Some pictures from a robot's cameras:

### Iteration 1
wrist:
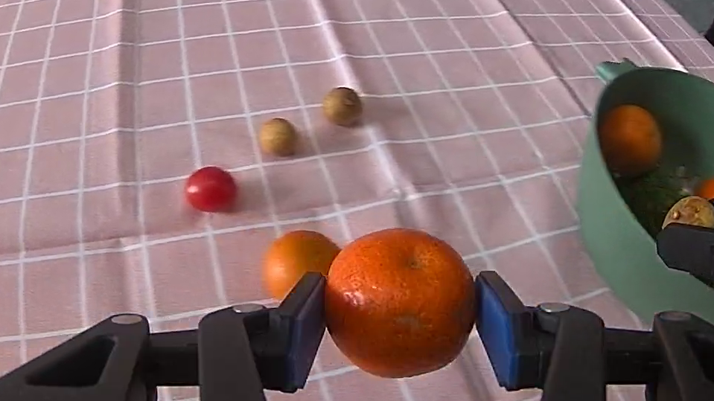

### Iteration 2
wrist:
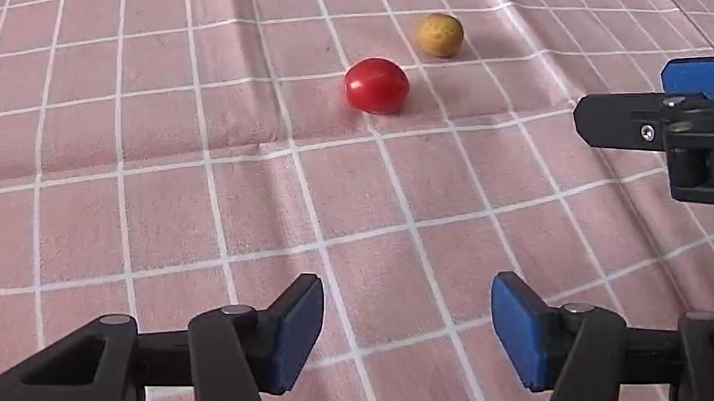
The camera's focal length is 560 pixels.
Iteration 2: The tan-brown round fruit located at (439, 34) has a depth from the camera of 29 cm.
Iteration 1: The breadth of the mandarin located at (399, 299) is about 4 cm.
